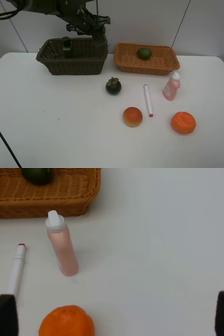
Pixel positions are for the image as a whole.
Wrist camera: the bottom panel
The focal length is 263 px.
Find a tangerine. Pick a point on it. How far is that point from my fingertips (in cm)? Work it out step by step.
Where the fingertips would meet: pixel (118, 307), depth ≈ 12.0 cm
Tangerine: pixel (67, 325), depth ≈ 33.8 cm
Forward = object depth - fingertip depth = 33.8 - 12.0 = 21.8 cm
Right of the fingertips ≈ -5.6 cm
Down from the fingertips ≈ 7.9 cm
Straight-line distance = √(forward² + right² + down²) = √(21.8² + (-5.6)² + 7.9²) = 23.9 cm
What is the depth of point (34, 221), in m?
0.548
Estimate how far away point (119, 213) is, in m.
0.549
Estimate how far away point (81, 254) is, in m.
0.481
